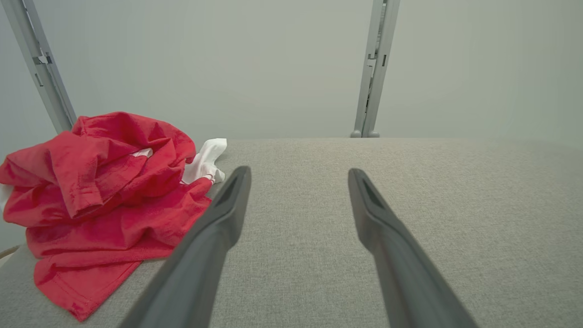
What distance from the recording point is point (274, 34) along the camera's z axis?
0.722 metres

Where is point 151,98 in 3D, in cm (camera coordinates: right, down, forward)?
(-46.1, -21.6, 79.5)

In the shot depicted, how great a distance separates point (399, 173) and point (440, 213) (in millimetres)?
95

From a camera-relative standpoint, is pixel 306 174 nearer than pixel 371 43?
Yes

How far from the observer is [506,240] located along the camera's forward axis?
281 millimetres

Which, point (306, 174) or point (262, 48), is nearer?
point (306, 174)

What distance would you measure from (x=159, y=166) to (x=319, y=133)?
68.9 cm

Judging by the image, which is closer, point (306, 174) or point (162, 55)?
point (306, 174)

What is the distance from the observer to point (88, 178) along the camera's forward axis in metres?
0.198

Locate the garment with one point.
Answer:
(106, 200)

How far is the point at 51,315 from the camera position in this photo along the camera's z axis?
207 millimetres

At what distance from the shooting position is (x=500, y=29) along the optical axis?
730mm

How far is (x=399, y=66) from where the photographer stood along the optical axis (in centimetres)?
78.2

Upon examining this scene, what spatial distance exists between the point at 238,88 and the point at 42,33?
584mm

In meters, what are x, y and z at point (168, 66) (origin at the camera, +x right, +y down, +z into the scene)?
(-0.382, -0.303, 0.749)

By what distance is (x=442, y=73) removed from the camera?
796 millimetres

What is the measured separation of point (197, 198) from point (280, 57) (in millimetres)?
606

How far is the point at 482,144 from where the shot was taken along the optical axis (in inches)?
20.43
